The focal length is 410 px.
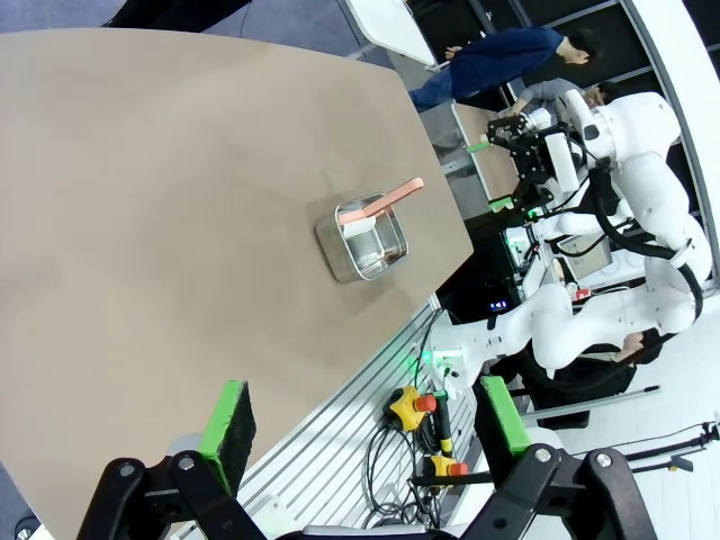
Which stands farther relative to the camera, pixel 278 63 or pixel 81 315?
pixel 278 63

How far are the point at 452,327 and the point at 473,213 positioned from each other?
1.15m

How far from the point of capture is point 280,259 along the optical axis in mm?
567

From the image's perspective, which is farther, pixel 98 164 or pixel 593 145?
pixel 593 145

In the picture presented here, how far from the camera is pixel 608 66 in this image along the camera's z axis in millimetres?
3027

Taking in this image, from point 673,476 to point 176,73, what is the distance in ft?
9.93

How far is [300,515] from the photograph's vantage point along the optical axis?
2.085 ft

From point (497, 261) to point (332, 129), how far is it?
5.232 feet

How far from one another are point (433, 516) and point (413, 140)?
0.99m

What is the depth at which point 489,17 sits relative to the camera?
3250 millimetres

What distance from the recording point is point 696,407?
2148 millimetres

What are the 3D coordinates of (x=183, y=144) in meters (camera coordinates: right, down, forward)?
(-0.225, -0.170, 0.475)

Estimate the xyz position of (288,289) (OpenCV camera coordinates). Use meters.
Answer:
(-0.098, 0.019, 0.565)

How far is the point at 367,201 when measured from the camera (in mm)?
693

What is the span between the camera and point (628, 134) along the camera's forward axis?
1.551ft

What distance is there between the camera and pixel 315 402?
1.798 ft

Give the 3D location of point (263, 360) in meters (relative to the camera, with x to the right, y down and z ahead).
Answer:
(-0.120, 0.106, 0.498)

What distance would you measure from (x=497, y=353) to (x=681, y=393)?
2.60m

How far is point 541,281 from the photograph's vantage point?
7.830ft

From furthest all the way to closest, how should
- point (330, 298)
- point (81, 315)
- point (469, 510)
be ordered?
point (469, 510) > point (330, 298) > point (81, 315)

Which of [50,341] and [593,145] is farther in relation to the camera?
[593,145]

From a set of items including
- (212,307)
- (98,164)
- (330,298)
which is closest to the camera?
(98,164)

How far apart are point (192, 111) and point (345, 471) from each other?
2.295ft
